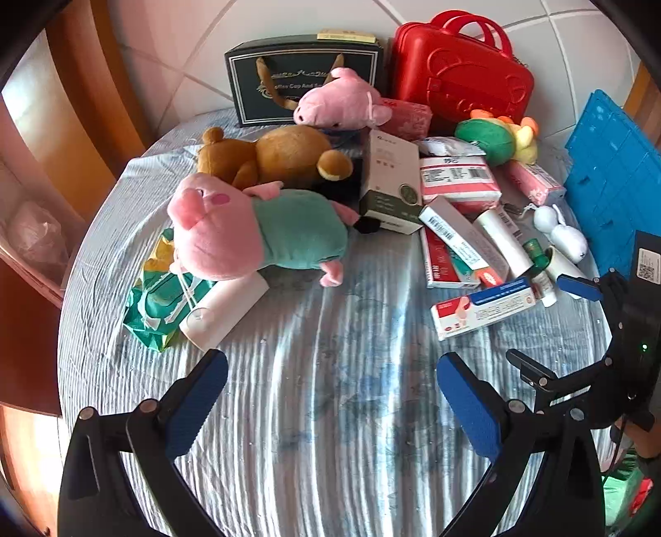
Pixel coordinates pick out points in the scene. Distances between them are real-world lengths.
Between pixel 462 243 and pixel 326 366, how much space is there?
21.0cm

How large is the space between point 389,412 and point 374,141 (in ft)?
1.085

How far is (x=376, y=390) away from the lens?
241mm

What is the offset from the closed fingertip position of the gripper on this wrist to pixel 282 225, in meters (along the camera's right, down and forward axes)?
(-0.042, -0.084, 0.095)

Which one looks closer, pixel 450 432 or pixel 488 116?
pixel 450 432

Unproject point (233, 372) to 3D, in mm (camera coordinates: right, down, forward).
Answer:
(-103, 100, 247)

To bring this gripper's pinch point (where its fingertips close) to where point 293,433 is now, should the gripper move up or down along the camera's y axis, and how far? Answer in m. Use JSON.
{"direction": "down", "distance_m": 0.114}

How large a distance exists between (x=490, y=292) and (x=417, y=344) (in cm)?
10.6

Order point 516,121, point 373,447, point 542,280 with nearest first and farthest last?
1. point 373,447
2. point 542,280
3. point 516,121

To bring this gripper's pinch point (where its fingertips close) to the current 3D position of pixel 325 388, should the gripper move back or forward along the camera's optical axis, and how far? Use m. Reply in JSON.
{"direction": "forward", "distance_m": 0.111}

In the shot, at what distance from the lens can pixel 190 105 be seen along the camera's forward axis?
47.6 cm

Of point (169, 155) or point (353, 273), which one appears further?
point (169, 155)

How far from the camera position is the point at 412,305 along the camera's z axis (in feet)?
0.923

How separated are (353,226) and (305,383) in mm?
185

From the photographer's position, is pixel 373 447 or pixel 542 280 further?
pixel 542 280

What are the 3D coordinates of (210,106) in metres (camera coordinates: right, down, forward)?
(-0.309, -0.449, 0.494)

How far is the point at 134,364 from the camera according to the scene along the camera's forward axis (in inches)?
9.53

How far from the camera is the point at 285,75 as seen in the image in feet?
1.123

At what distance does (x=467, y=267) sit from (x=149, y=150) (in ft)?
2.244

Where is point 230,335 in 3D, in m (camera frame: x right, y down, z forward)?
(-0.111, 0.062, 0.265)

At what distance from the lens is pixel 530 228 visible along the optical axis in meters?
0.341

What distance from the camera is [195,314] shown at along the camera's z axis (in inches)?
8.83

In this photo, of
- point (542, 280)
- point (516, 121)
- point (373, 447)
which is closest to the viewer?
point (373, 447)

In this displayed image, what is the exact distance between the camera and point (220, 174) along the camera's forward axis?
25.5 centimetres

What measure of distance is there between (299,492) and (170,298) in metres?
0.250

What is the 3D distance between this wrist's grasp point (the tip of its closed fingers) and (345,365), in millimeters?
135

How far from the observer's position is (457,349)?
26.0 centimetres
